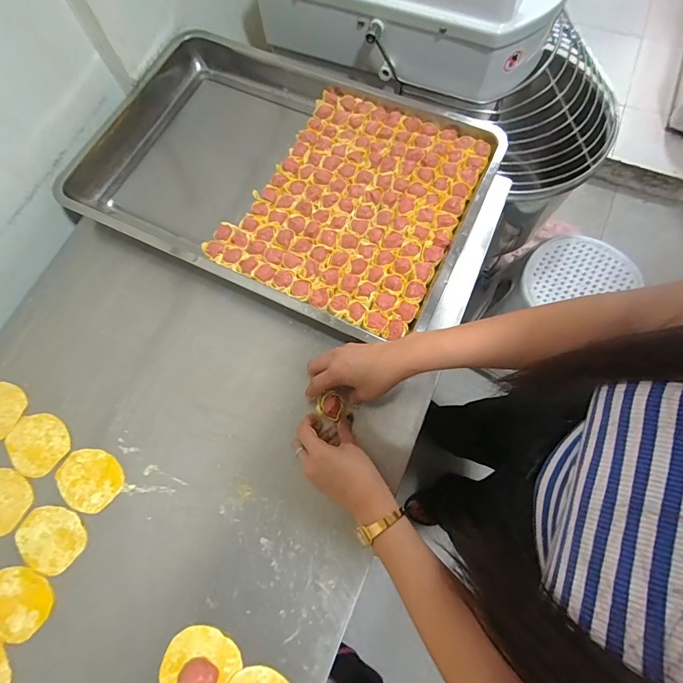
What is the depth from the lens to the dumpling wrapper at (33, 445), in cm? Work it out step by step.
Edge pixels: (60, 419), (15, 469)
True size parallel to the image plane ~ 8.9 cm
Size in pixels = sqrt((60 - 15)**2 + (469 - 419)**2) = 67 px
Focal length ~ 390 px
Distance from the camera = focal length * true size / size in pixels = 390 * 8.9 / 67 = 51.8 cm
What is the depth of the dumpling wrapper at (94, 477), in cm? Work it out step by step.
Edge pixels: (54, 478), (125, 478)
True size parallel to the image plane ~ 9.0 cm
Size in pixels = 125 - 54 = 71 px
Distance from the camera = focal length * true size / size in pixels = 390 * 9.0 / 71 = 49.4 cm
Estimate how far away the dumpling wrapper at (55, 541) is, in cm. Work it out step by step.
Edge pixels: (74, 512), (27, 566)
True size parallel to the image plane ~ 8.7 cm
Size in pixels = sqrt((74 - 27)**2 + (566 - 512)**2) = 72 px
Distance from the camera = focal length * true size / size in pixels = 390 * 8.7 / 72 = 47.1 cm
